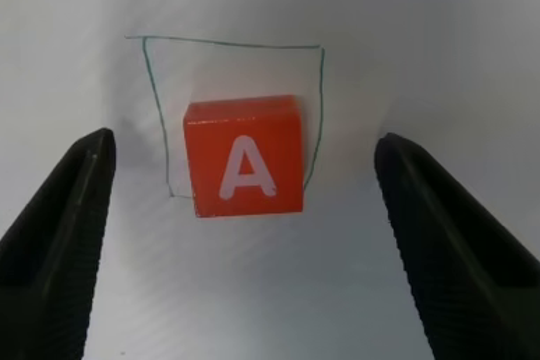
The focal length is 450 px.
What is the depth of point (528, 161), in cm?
12.8
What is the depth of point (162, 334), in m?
0.163
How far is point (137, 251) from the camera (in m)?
0.150
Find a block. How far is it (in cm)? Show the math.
Location: (240, 131)
Edges: (241, 99), (248, 214)
Apparent span = sqrt((248 - 241)^2 + (214 - 99)^2) = 115 px
True span ≈ 3.1 cm
Distance from the camera = focal length * true span / apparent span = 450 * 3.1 / 115 = 12.1 cm
